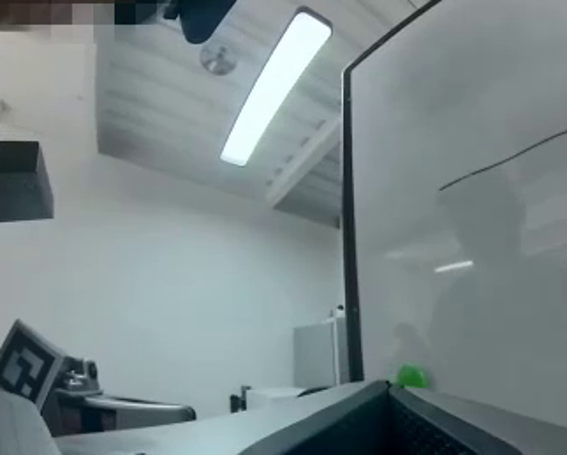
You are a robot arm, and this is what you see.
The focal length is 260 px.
pixel (305, 302) depth (from camera): 2.71 meters
pixel (184, 360) depth (from camera): 2.14 meters
pixel (270, 267) depth (from camera): 2.75 meters
pixel (265, 212) depth (from camera): 2.99 meters
pixel (175, 369) depth (from camera): 2.09 meters
pixel (516, 238) depth (from camera): 0.14 meters
